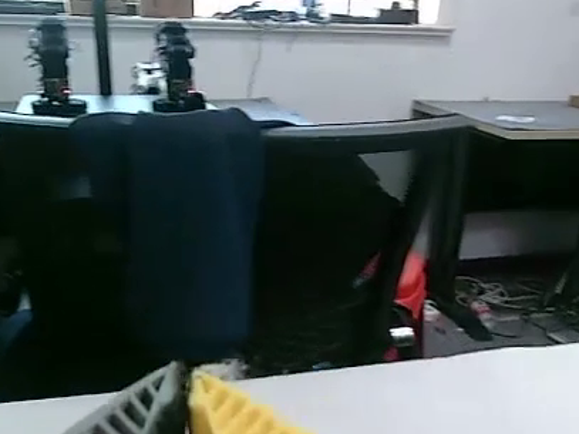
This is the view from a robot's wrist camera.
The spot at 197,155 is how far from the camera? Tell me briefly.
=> The depth of the spot at 197,155 is 21.8 inches.
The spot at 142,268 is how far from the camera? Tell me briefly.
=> The depth of the spot at 142,268 is 22.9 inches.
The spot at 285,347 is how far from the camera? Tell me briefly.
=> The depth of the spot at 285,347 is 31.0 inches.
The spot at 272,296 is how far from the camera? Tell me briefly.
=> The depth of the spot at 272,296 is 29.4 inches.
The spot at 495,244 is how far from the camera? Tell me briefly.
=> The depth of the spot at 495,244 is 92.4 inches.
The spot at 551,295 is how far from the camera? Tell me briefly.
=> The depth of the spot at 551,295 is 84.4 inches.
